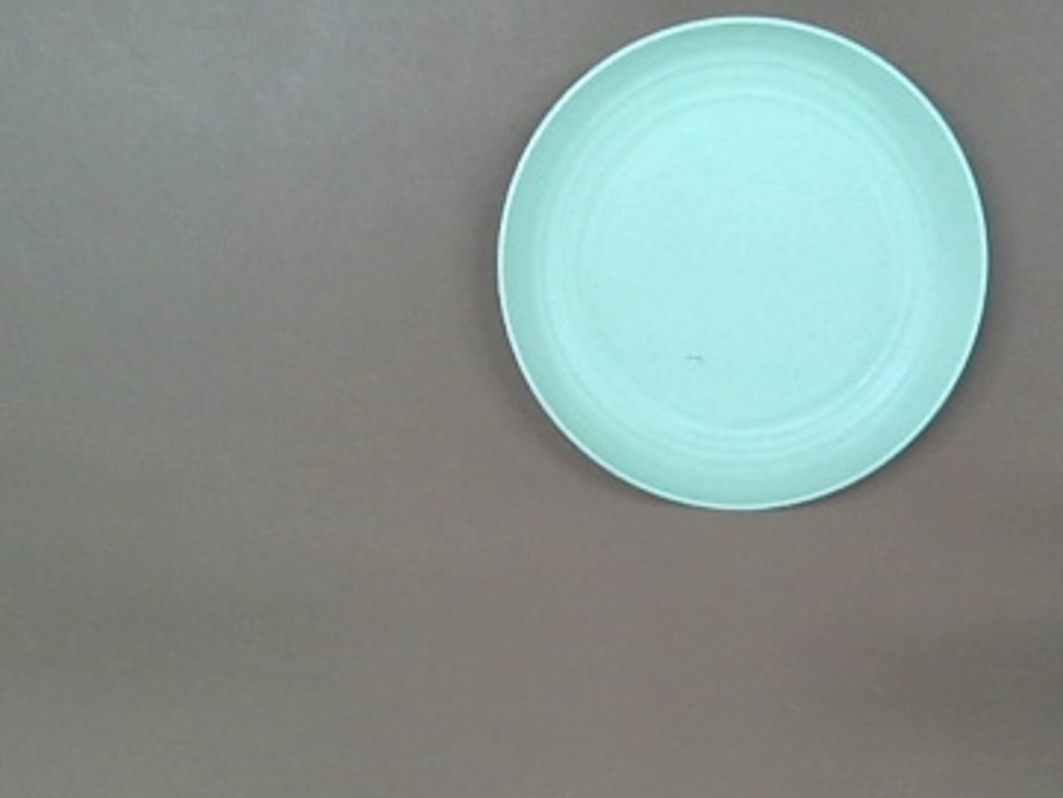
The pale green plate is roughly 8.9 inches across.
